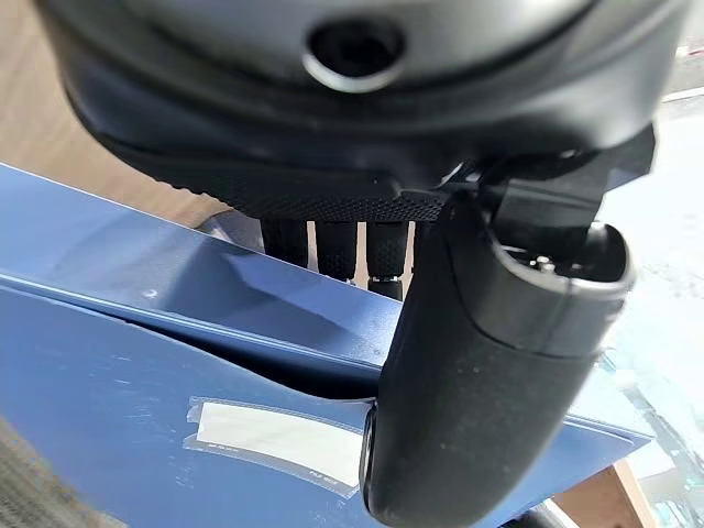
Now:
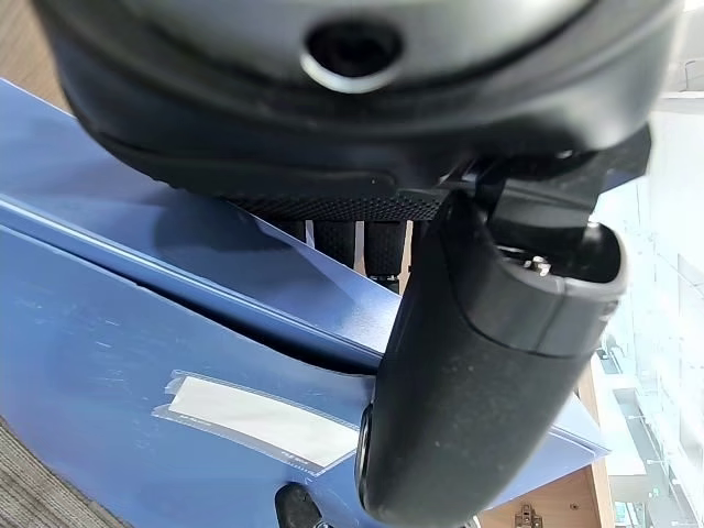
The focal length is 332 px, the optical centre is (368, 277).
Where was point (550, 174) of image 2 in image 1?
on the gripper
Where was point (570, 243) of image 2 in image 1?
on the gripper
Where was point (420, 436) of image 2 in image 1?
on the gripper
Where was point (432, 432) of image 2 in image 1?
on the gripper
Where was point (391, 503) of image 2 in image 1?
on the gripper
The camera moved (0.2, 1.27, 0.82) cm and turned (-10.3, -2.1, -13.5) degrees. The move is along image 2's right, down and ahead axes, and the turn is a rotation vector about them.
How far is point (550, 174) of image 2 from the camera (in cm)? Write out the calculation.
In image 1: it moves with the camera, so can't triangulate
Depth ≈ 5.4 cm
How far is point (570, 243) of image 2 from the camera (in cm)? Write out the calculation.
In image 1: it moves with the camera, so can't triangulate
Depth ≈ 5.8 cm
